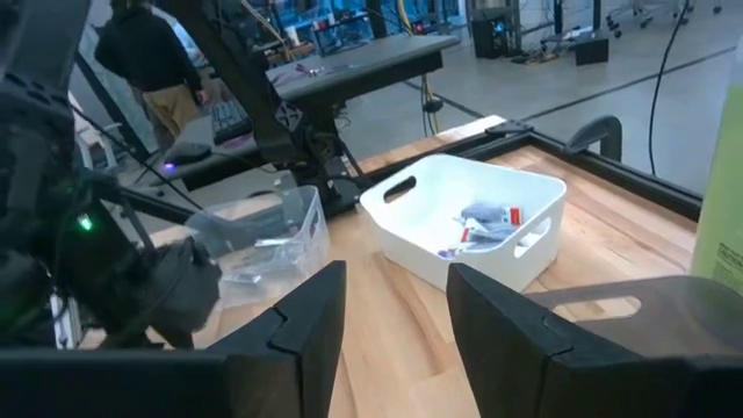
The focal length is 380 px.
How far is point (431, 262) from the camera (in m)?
0.38
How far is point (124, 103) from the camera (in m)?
3.32
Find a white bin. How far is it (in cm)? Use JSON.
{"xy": [457, 181], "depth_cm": 46.1}
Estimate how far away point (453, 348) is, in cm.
33.4
